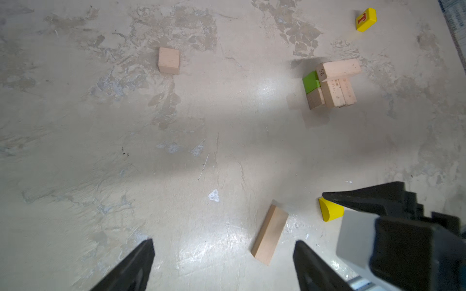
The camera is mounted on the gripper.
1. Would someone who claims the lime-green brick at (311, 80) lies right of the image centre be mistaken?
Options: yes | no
no
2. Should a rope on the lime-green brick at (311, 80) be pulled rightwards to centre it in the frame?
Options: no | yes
no
